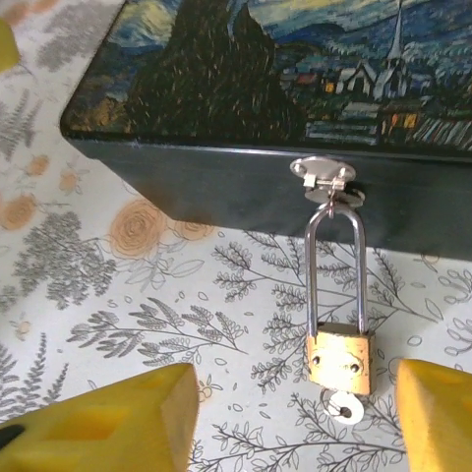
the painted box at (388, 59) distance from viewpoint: 13.2 centimetres
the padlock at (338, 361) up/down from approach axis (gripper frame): down by 4.4 centimetres
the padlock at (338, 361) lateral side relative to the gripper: right
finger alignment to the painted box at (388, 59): right by 3.3 centimetres and up by 7.1 centimetres
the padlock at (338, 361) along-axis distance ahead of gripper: 5.4 centimetres
